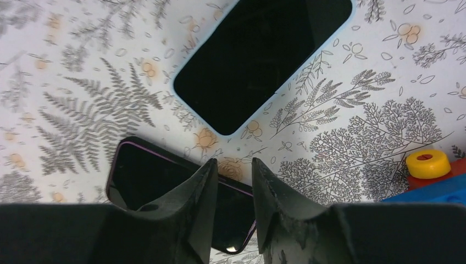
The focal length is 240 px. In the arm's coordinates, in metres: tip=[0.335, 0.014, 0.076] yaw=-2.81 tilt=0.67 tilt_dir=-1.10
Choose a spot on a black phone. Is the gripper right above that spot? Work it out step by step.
Black phone: pixel (159, 176)
Where the gripper would land: (243, 138)
Offset right in the picture ≈ -0.079 m
Offset up in the picture ≈ -0.036 m
Picture right, in the arm's axes = (cos(yaw), sin(yaw)) = (cos(-2.81), sin(-2.81)) = (-0.946, -0.326)
Picture up, in the arm's axes = (-sin(yaw), cos(yaw)) = (0.326, -0.946)
Move = offset right × picture right + offset up × picture up = -0.079 × (-0.946, -0.326) + (-0.036) × (0.326, -0.946) = (0.063, 0.060) m
New position = tip + move = (0.335, 0.014) + (0.063, 0.060) = (0.398, 0.074) m
Length of the move = √(0.063² + 0.060²) = 0.087 m
Lined up (within 0.02 m)? 0.087 ≥ 0.02, so no
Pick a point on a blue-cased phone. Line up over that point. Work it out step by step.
Blue-cased phone: pixel (264, 60)
Where the gripper would land: (243, 138)
Offset right in the picture ≈ 0.017 m
Offset up in the picture ≈ 0.067 m
Picture right, in the arm's axes = (cos(yaw), sin(yaw)) = (cos(-2.81), sin(-2.81)) = (-0.946, -0.326)
Picture up, in the arm's axes = (-sin(yaw), cos(yaw)) = (0.326, -0.946)
Move = offset right × picture right + offset up × picture up = 0.017 × (-0.946, -0.326) + 0.067 × (0.326, -0.946) = (0.006, -0.069) m
New position = tip + move = (0.335, 0.014) + (0.006, -0.069) = (0.341, -0.055) m
Length of the move = √(0.006² + (-0.069)²) = 0.069 m
Lined up already (within 0.02 m)? 0.069 ≥ 0.02, so no
